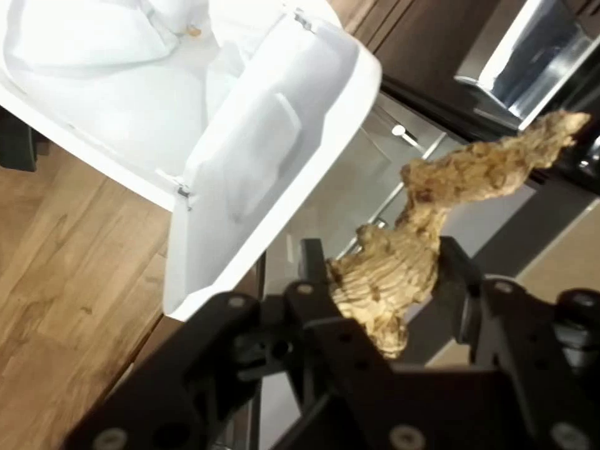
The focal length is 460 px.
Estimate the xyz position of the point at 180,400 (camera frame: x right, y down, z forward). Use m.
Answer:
(-0.022, 0.033, 0.085)

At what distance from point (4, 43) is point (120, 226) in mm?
729

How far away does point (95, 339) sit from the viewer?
132.6 centimetres

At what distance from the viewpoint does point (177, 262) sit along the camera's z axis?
451mm

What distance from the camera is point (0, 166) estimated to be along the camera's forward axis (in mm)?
1120

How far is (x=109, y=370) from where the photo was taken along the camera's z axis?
1.372 meters

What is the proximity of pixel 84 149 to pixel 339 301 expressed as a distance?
49.3 cm

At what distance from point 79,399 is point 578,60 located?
1555 millimetres

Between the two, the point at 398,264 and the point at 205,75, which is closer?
the point at 398,264

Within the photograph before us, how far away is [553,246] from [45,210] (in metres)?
1.219

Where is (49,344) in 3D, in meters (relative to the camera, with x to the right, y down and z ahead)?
(-0.726, 0.347, 1.325)

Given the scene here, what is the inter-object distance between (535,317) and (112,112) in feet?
2.048

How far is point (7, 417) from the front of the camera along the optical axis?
1.416m

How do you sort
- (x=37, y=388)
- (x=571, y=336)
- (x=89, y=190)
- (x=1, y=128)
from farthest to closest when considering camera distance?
(x=37, y=388), (x=89, y=190), (x=1, y=128), (x=571, y=336)

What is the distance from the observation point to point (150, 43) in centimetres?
77.7

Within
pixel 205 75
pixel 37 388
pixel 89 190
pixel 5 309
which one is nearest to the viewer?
pixel 205 75

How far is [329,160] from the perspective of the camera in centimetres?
29.9

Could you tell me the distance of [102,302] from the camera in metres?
1.282

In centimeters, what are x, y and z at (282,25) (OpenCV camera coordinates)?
(-2.1, -23.2, 53.3)

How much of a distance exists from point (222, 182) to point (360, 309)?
36.6cm

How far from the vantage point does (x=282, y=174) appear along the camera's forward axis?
34.8cm

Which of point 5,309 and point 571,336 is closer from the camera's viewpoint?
point 571,336

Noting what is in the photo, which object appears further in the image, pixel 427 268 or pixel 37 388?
pixel 37 388
